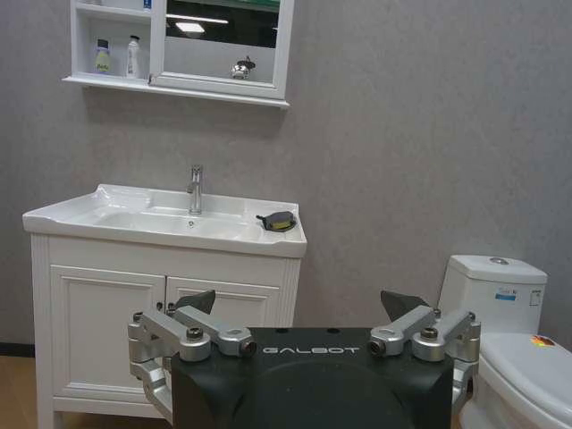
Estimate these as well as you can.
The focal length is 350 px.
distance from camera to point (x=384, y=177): 1.3 m
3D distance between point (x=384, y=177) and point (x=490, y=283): 0.5 m
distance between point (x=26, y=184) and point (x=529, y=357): 1.8 m
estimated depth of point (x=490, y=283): 1.2 m
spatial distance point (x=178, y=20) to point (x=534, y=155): 1.3 m
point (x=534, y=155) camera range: 1.3 m
